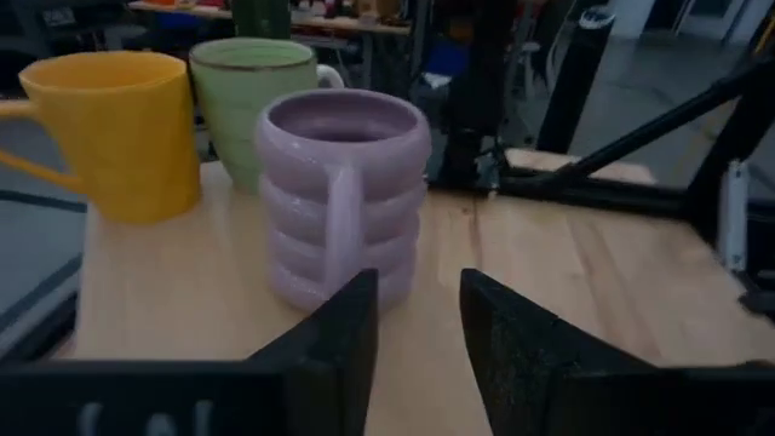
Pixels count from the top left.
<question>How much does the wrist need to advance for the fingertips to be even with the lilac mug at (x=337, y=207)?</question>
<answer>4.4 cm</answer>
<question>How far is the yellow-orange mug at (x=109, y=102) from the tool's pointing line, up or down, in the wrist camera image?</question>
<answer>up by 4.4 cm</answer>
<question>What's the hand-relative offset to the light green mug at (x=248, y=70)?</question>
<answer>left by 10.1 cm; up by 6.1 cm; forward by 17.2 cm</answer>
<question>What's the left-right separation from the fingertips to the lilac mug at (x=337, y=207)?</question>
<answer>left by 3.0 cm</answer>
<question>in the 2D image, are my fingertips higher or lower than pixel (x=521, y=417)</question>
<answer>higher</answer>
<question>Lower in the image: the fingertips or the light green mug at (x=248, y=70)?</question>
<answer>the fingertips</answer>
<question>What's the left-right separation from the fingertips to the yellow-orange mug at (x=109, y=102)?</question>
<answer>left by 17.0 cm</answer>
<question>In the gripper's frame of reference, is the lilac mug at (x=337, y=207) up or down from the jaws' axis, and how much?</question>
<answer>up by 1.0 cm</answer>
